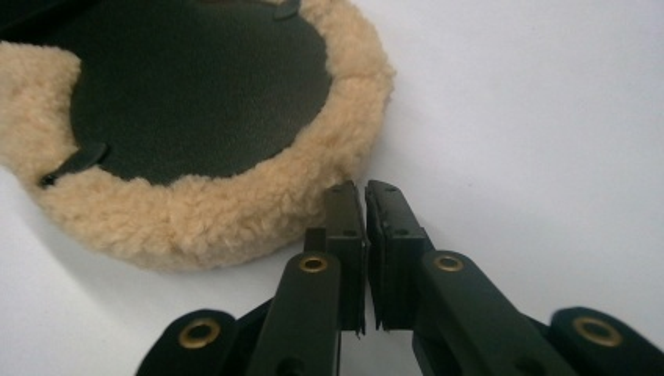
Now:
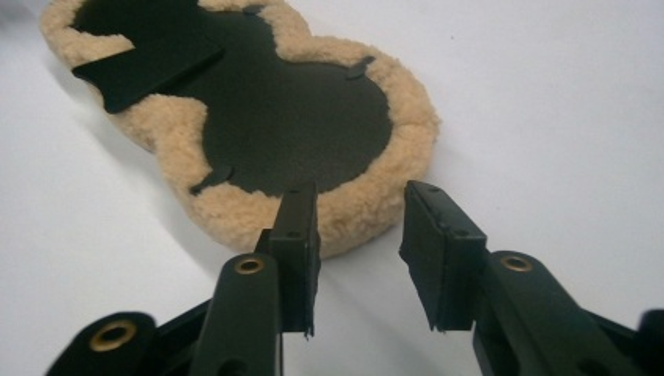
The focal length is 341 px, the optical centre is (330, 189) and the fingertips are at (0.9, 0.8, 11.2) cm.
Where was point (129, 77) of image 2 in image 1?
out of view
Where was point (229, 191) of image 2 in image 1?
[96, 180]
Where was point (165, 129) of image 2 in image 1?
[8, 92]
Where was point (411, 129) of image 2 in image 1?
[354, 84]
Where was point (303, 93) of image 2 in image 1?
[215, 40]
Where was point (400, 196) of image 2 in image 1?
[337, 177]
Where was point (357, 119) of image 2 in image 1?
[285, 73]
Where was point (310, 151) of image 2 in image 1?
[220, 118]
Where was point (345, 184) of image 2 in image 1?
[262, 163]
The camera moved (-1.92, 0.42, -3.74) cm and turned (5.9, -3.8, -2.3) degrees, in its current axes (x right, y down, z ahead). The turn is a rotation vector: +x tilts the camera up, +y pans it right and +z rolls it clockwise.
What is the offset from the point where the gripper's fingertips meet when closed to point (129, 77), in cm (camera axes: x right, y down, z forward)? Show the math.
Same point in image 1: out of view, so can't triangulate
Estimated depth: about 18.0 cm
Right of the camera = (x - centre x) * depth / focal length = (129 - 330) * 18.0 / 341 = -10.6 cm
Down from the camera = (y - centre y) * depth / focal length = (77 - 189) * 18.0 / 341 = -5.9 cm
Offset = (right, down, depth) - fingertips = (-10.6, -5.9, 18.0) - (0.9, 0.8, 11.2) = (-11.5, -6.7, 6.8) cm
If I closed now, would that point be between the fingertips? no
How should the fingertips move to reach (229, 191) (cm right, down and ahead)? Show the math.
Same point in image 1: (96, 180)
Lens distortion: small
Corrected for the turn = (96, 180) rotated by (-5.9, 3.8, 2.3) degrees = (127, 206)
Disparity in x = 127 - 229 = -102 px
Pixels from centre = 127 - 330 = -203 px
Depth = (focal length * move right - pixels from centre * move ahead) / disparity = (341 * (-1.92) - (-203) * (-3.74)) / (-102) = (-654.72 - 759.22) / (-102) = -1413.94 / (-102) = 13.9 cm
Right of the camera = (x - centre x) * depth / focal length = (229 - 330) * 13.9 / 341 = -4.1 cm
Down from the camera = (y - centre y) * depth / focal length = (191 - 189) * 13.9 / 341 = 0.1 cm
Offset = (right, down, depth) - fingertips = (-4.1, 0.1, 13.9) - (0.9, 0.8, 11.2) = (-5.0, -0.7, 2.7) cm
If I closed now, would that point be between the fingertips? no
